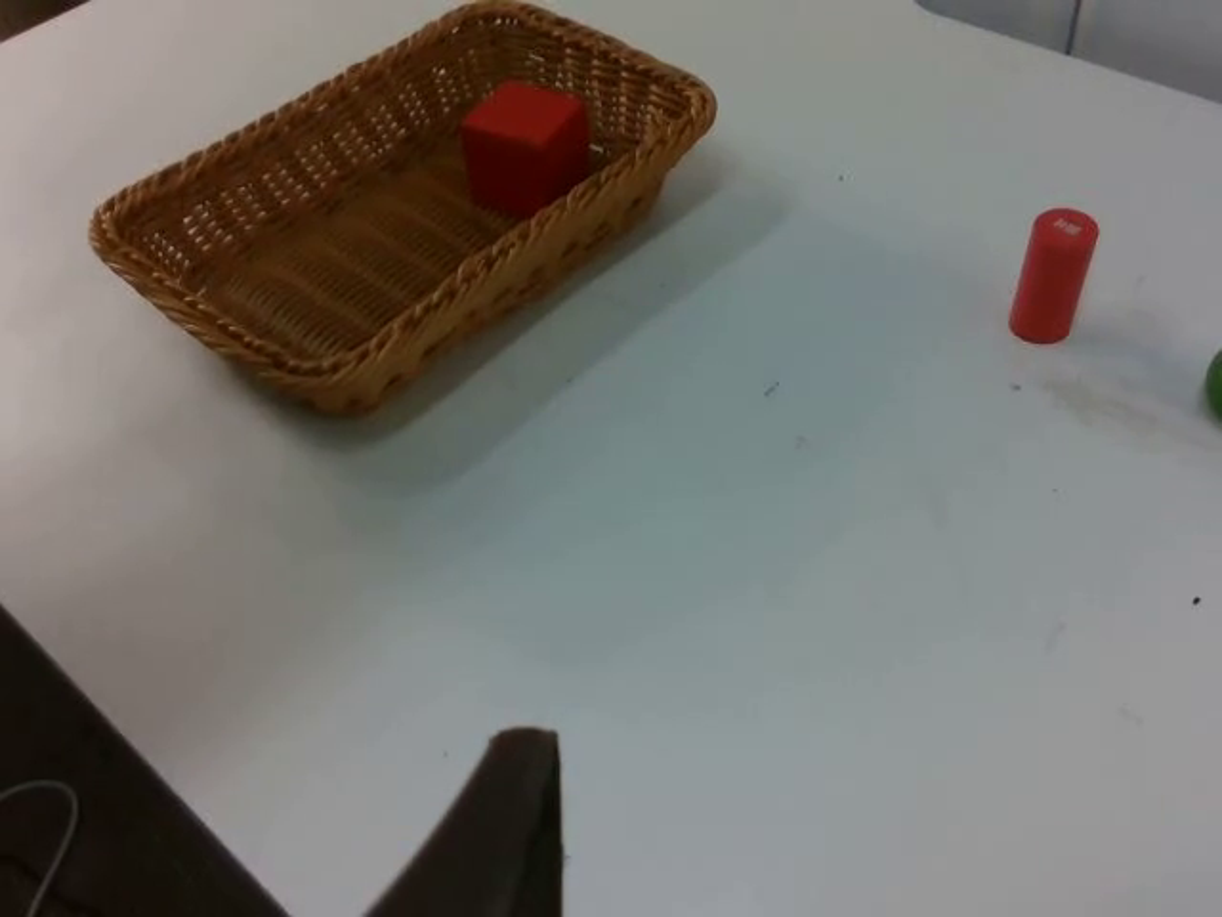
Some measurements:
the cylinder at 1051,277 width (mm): 28
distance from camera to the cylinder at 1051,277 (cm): 54.0
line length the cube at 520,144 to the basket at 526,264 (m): 0.070
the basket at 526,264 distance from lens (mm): 576
